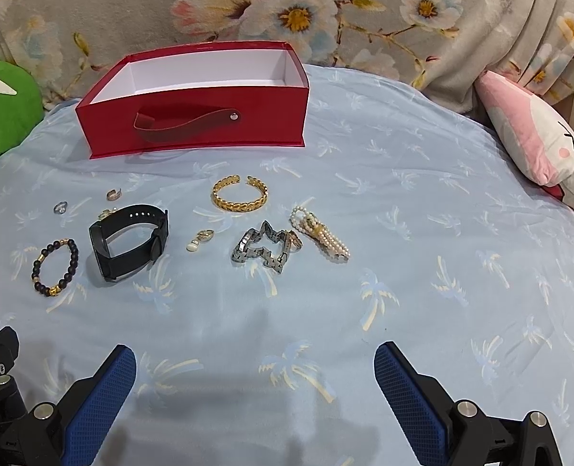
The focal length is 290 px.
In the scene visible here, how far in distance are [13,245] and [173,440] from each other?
293 mm

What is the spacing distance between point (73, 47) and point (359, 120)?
2.118 ft

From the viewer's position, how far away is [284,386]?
0.574 feet

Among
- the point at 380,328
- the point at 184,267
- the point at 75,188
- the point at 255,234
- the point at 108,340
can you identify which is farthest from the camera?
the point at 75,188

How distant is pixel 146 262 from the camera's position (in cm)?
23.8

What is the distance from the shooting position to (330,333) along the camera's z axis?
20.8 cm

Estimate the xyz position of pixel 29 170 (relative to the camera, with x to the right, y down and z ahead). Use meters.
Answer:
(-0.424, -0.123, 0.351)

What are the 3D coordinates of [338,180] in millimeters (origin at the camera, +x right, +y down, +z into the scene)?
(64, -66, 360)

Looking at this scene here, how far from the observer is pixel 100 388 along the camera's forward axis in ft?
0.224

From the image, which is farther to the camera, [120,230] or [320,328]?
[120,230]

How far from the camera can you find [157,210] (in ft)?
0.845

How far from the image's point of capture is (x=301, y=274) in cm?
24.6

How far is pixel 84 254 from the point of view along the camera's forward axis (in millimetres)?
238

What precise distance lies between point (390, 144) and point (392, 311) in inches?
13.00

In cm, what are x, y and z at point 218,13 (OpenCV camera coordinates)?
(-12.4, -46.6, 48.4)

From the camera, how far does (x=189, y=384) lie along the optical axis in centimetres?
16.8

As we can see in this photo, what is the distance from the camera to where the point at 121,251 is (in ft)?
0.804

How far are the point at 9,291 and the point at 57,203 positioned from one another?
0.457 feet

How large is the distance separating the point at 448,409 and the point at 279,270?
190 mm

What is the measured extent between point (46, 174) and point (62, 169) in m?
0.037

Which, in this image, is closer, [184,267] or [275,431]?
[275,431]

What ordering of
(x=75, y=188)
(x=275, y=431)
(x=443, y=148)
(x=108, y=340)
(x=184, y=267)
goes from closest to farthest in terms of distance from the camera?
(x=275, y=431) < (x=108, y=340) < (x=184, y=267) < (x=75, y=188) < (x=443, y=148)
